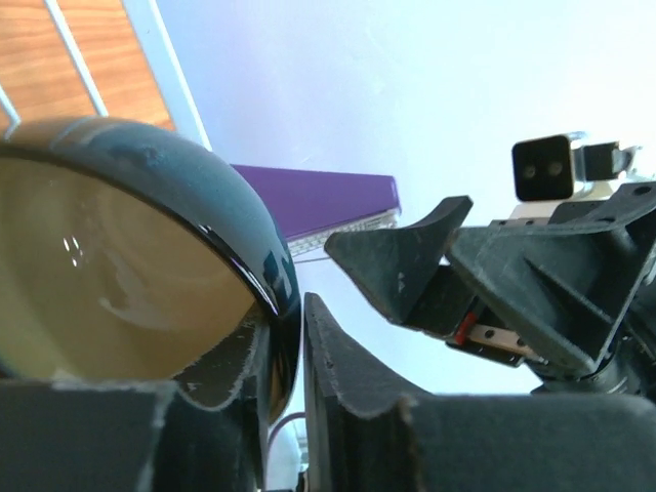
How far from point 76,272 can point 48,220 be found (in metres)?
0.02

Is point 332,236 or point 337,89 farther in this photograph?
point 337,89

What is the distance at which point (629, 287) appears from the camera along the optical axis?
0.655 feet

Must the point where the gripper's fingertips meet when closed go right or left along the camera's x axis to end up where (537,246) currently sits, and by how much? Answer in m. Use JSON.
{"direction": "right", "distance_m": 0.099}

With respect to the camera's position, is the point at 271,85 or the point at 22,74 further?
the point at 271,85

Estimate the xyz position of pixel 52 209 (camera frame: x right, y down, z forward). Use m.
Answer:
(-0.089, -0.012, 0.136)

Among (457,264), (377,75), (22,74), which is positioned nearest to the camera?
(457,264)

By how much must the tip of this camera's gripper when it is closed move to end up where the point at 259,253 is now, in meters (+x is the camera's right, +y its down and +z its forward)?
(-0.004, -0.017, -0.038)

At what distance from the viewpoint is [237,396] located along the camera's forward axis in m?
0.07

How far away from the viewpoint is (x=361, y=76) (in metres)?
0.52

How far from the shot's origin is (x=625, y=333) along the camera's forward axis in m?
0.28

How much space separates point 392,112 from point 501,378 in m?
0.44

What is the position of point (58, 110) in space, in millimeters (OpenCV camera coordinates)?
(-162, -82, 253)

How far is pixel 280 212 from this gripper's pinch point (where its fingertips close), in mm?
187

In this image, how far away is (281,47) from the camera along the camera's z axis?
50.5 cm

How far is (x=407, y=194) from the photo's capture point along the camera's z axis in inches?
22.89

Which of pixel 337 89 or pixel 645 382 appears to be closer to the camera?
pixel 645 382

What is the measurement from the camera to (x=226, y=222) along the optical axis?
104 millimetres

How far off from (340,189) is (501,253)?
16.7 cm

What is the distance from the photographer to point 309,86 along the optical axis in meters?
0.52

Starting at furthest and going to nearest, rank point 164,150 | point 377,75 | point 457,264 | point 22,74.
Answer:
1. point 377,75
2. point 22,74
3. point 457,264
4. point 164,150

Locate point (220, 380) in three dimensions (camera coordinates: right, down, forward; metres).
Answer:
(-0.019, 0.024, 0.076)

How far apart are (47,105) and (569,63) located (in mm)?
522

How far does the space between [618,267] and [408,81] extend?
0.37 metres

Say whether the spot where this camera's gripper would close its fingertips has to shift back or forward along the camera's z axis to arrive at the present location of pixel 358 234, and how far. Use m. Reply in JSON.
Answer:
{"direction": "forward", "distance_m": 0.110}

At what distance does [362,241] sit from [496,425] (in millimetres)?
227

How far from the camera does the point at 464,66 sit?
0.51 m
